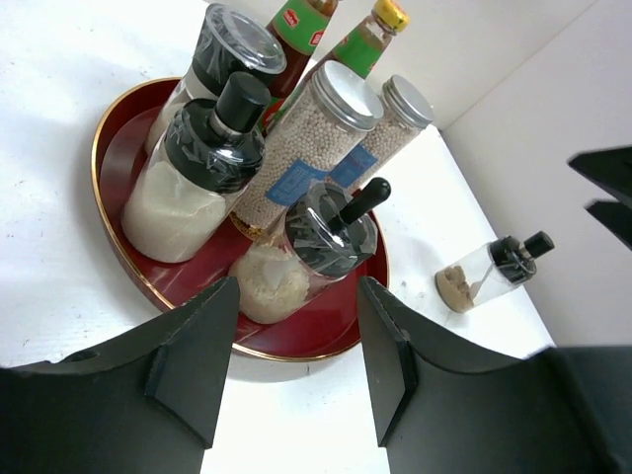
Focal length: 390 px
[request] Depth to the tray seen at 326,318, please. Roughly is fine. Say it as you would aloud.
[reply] thirty-five centimetres
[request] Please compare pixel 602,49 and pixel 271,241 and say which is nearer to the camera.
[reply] pixel 271,241
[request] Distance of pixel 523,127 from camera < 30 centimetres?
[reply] no
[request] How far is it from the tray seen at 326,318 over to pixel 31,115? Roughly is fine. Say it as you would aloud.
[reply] twenty-nine centimetres
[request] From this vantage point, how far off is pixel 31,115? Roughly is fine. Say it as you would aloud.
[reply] twenty-eight centimetres
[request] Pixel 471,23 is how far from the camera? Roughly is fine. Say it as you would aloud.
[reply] seventy centimetres
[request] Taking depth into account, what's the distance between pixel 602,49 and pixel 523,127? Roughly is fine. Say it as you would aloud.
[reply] eighteen centimetres
